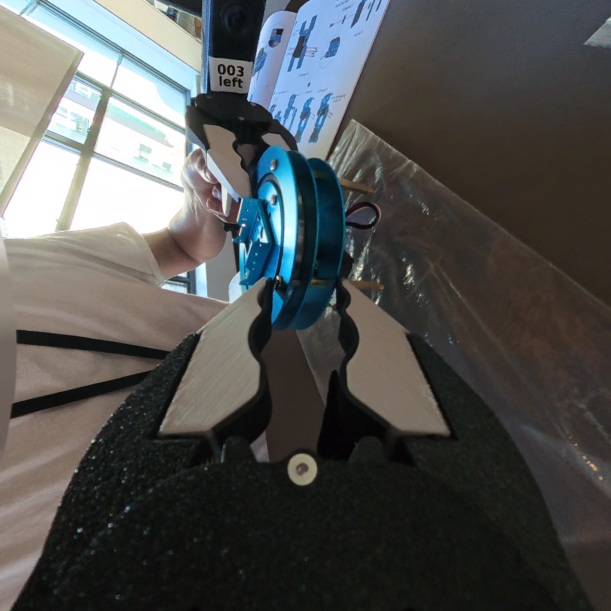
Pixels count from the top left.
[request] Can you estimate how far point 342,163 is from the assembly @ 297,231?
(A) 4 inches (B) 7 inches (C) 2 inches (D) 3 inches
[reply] B
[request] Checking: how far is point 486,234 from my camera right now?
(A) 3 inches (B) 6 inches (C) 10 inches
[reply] B
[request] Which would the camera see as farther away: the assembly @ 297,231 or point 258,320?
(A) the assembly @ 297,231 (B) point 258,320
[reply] A
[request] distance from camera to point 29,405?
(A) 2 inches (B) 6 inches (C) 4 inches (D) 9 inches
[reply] D
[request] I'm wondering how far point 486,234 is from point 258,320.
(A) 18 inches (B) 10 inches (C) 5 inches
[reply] C
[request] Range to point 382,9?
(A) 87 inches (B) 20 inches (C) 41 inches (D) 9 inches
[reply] D
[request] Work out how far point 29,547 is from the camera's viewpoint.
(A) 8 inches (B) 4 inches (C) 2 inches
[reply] A
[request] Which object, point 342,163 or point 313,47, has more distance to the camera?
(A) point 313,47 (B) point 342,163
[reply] A
